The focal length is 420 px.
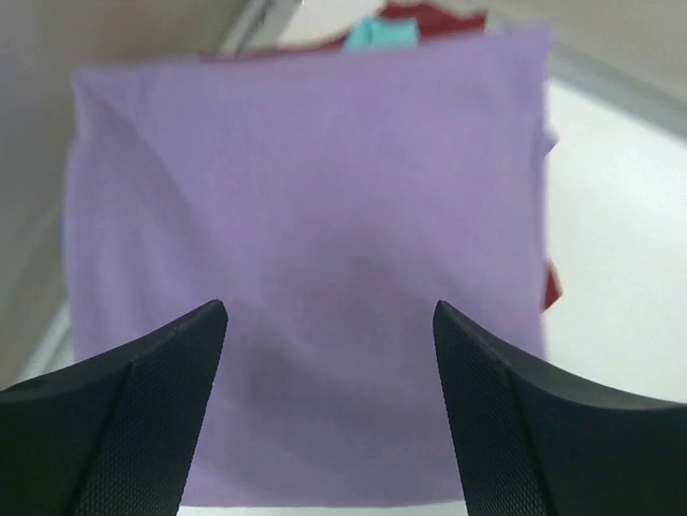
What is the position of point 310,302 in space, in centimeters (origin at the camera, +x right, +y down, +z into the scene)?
(-1.5, 1.9, 19.4)

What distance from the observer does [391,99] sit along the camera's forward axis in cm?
19.8

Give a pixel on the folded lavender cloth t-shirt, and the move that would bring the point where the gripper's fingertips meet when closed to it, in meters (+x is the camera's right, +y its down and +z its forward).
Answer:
(311, 183), offset (-0.009, -0.054, 0.050)

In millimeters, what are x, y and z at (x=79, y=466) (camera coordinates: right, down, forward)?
(-44, 34, 69)

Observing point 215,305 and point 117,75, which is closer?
point 215,305

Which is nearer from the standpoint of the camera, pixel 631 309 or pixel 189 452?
pixel 189 452

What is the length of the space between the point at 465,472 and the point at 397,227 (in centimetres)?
11.0

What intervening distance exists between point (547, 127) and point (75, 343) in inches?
13.02

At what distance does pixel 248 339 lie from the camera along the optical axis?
0.192m

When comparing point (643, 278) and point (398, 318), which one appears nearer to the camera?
point (398, 318)

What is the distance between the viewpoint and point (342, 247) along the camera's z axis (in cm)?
19.6

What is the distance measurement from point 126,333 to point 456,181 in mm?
168

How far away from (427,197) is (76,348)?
17.5cm

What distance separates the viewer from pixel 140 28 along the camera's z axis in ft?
0.972

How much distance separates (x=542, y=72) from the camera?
19.2 cm

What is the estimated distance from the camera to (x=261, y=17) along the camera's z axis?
1.094 feet

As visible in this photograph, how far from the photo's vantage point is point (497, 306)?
18.8cm

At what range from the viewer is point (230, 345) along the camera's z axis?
19.2 centimetres
